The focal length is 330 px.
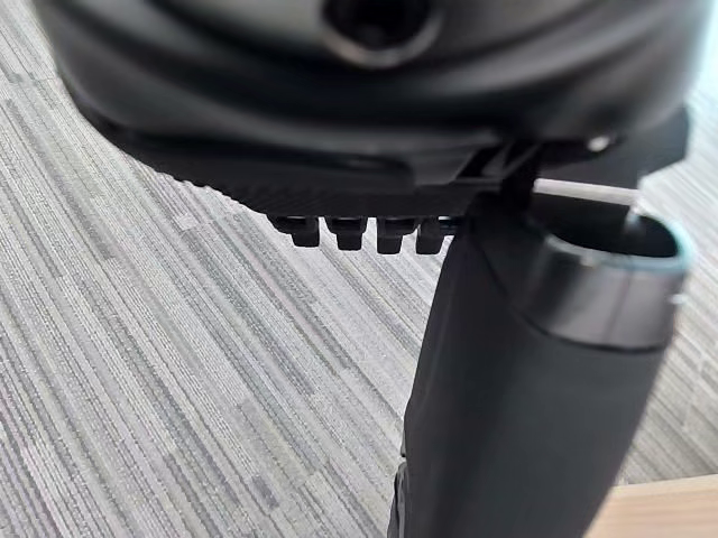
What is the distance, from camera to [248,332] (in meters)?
0.547

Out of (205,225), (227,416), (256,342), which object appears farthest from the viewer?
(205,225)

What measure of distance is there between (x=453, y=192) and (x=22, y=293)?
2.157 ft

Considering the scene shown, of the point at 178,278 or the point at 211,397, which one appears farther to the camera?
the point at 178,278

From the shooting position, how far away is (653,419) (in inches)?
28.36

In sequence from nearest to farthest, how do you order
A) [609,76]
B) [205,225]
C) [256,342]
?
[609,76] < [256,342] < [205,225]

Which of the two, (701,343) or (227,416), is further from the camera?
(701,343)

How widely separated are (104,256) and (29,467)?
0.305 meters

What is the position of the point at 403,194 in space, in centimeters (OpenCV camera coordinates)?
(0.6, -1.8, 6.6)

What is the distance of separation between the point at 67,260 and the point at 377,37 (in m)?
0.670

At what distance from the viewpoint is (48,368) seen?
1.439ft

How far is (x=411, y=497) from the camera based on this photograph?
0.067 m

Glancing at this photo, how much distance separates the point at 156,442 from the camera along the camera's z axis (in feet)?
1.438

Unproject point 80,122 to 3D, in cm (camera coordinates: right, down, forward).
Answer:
(-57.1, -32.3, 64.7)

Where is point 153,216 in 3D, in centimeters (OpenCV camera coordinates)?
(-39.0, -12.6, 59.6)

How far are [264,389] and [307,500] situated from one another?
0.542ft

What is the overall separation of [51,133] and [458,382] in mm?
886

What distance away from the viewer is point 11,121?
602mm

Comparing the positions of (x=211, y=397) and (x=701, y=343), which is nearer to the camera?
(x=211, y=397)

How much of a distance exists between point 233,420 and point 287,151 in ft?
1.683

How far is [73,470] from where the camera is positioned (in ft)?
1.299

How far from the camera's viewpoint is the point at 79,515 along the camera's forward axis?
1.240ft

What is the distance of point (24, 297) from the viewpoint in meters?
0.469
